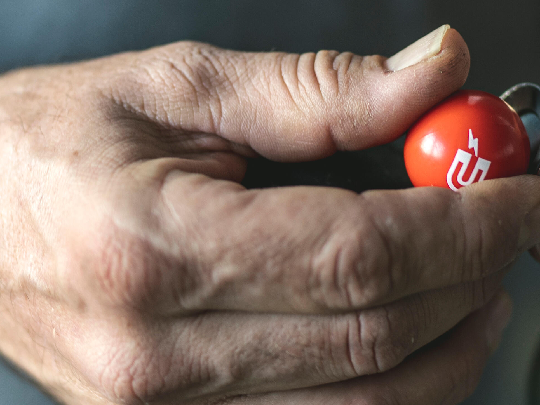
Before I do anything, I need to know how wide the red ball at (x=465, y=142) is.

Somewhere near 2.8 cm.

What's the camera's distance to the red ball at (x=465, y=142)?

It's about 23.8 cm away.

